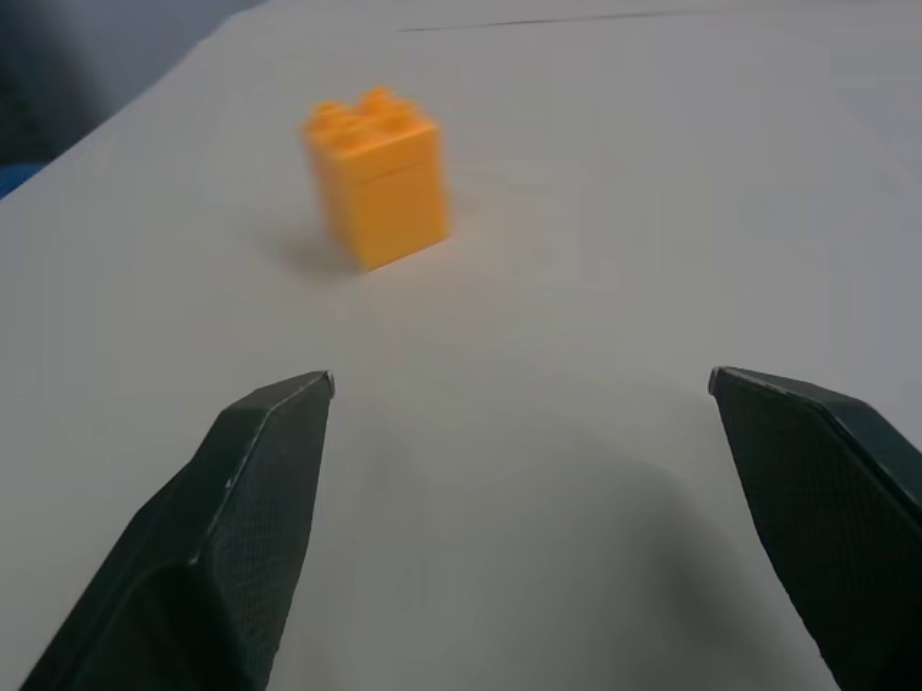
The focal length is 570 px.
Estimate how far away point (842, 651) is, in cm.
6.5
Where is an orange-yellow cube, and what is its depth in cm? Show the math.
Position in the image: (376, 159)
Edges: (361, 103), (405, 255)
Size in pixels = √((405 − 361)² + (255 − 103)²) = 158 px
True size ≈ 4.6 cm
Distance = focal length × true size / size in pixels = 570 × 4.6 / 158 = 16.6 cm
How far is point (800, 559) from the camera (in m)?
0.072
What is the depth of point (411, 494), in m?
0.103
